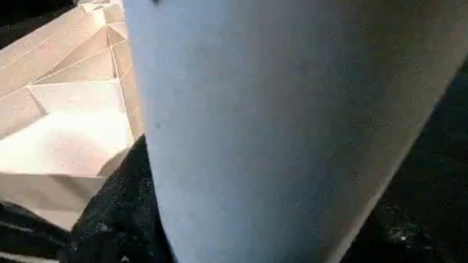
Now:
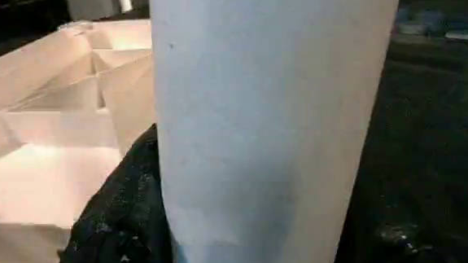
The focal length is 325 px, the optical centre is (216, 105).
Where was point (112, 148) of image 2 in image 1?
[131, 106]
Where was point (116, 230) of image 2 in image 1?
on the gripper
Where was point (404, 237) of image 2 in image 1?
on the gripper
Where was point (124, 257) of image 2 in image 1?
on the gripper
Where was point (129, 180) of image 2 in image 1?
on the gripper
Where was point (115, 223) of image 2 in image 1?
on the gripper
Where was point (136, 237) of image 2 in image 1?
on the gripper
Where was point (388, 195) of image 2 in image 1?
on the gripper
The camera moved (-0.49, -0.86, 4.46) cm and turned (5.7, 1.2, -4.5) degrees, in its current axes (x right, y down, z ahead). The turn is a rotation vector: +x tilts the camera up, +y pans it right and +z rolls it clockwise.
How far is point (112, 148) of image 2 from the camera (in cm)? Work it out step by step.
Match in image 1: (131, 106)
Lens distortion: small
With the camera's turn undone = (131, 106) rotated by (-5.7, -1.2, 4.5) degrees = (122, 131)
Disparity in y = 131 − 148 = -17 px
Pixels from centre = 131 − 105 = 26 px
Depth = (focal length × move down − pixels from centre × move ahead) ÷ disparity = (325 × (-0.86) − 26 × 4.46) ÷ (-17) = (-279.5 − 115.96) ÷ (-17) = -395.46 ÷ (-17) = 23.3 cm
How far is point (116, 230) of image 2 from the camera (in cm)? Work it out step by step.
Match in image 1: it moves with the camera, so can't triangulate
Depth by eye ≈ 6.0 cm
